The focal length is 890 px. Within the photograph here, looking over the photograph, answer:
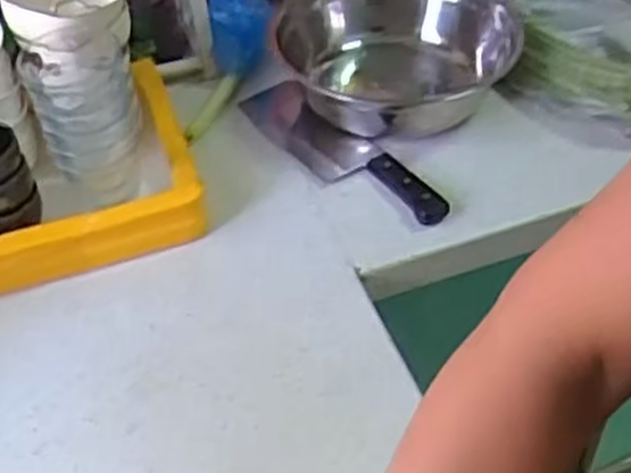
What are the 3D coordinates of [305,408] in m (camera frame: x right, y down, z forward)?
(-0.008, 0.133, 0.680)

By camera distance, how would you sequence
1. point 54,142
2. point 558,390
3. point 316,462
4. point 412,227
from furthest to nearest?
1. point 412,227
2. point 54,142
3. point 316,462
4. point 558,390

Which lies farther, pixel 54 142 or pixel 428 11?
pixel 428 11

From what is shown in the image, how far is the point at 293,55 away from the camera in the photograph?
3.279 feet

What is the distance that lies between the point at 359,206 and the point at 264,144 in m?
0.123

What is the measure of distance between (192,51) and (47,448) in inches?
19.91

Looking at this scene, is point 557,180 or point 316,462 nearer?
point 316,462

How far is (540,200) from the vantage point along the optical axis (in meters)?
0.834

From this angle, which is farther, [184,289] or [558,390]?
[184,289]

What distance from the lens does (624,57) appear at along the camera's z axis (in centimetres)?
87.0

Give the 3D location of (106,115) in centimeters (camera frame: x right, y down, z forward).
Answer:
(-17.3, -10.0, 74.1)

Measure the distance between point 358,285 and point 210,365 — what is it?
0.148m

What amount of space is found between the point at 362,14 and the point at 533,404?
742 millimetres

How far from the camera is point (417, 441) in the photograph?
1.149 ft

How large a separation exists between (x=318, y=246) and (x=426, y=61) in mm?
285

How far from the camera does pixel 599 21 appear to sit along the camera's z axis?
894mm

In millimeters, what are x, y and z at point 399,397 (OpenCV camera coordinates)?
(65, 124, 681)

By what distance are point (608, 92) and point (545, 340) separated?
604 mm

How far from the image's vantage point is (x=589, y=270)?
0.324 m

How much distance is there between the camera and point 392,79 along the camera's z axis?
38.51 inches

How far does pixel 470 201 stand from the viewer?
2.766ft

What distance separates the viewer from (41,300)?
30.88 inches

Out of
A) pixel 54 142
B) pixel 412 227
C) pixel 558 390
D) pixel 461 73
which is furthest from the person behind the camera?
pixel 461 73
